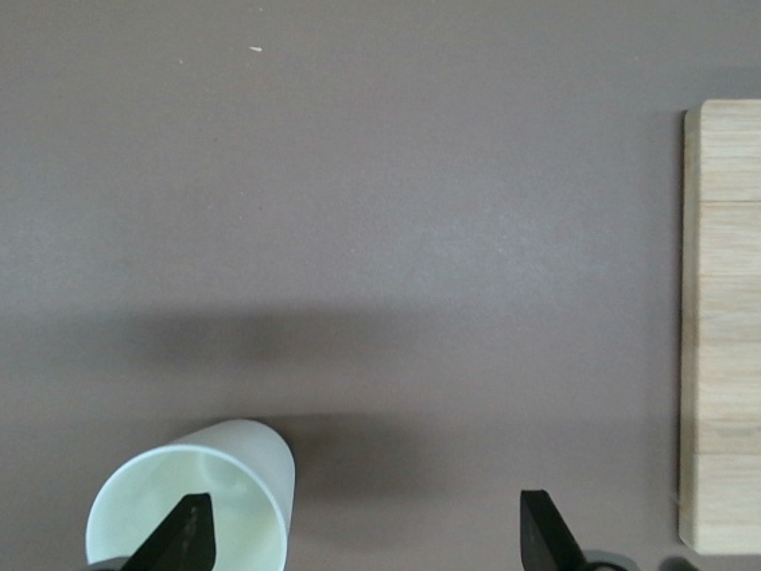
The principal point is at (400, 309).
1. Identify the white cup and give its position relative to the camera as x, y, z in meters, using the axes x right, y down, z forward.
(-0.062, 0.058, 0.197)
